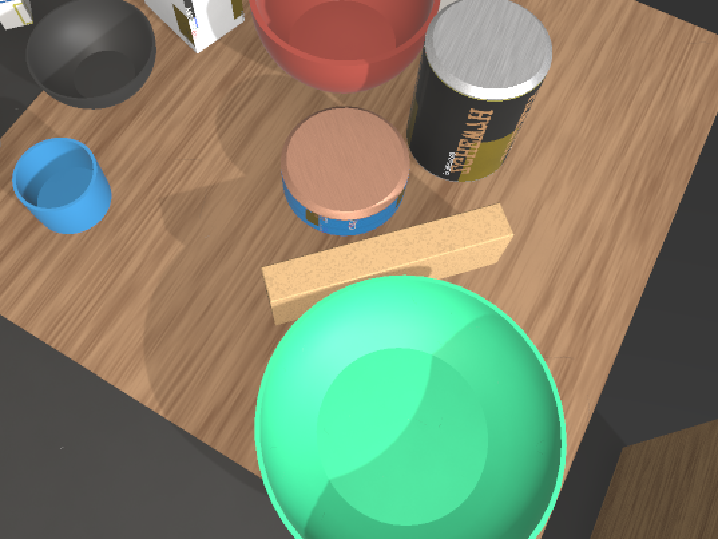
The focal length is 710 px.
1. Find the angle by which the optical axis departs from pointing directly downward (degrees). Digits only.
20
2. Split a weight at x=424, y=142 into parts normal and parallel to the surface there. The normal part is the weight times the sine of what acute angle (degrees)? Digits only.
0
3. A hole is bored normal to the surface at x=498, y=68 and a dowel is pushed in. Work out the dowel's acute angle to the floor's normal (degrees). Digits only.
0
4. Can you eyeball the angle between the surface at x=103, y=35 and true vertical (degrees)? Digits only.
46
